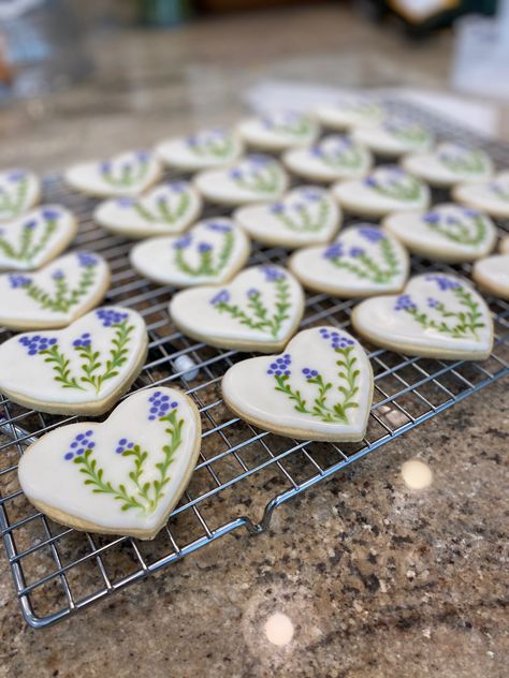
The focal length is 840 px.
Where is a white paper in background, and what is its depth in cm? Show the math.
Location: (333, 94)
Opposite edges: (247, 90), (496, 112)
Size in the image = √((496 − 247)² + (112 − 90)²) = 250 px
True size ≈ 21.9 cm
Depth = focal length × true size ÷ size in the image = 840 × 21.9 ÷ 250 = 73.6 cm
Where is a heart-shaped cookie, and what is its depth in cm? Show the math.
Location: (117, 465)
Opposite edges: (31, 501), (199, 430)
Size in the image = √((199 − 31)² + (501 − 430)²) = 182 px
True size ≈ 8.1 cm
Depth = focal length × true size ÷ size in the image = 840 × 8.1 ÷ 182 = 37.4 cm
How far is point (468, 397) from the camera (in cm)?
42.1
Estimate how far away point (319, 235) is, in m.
0.50
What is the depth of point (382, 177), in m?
0.54
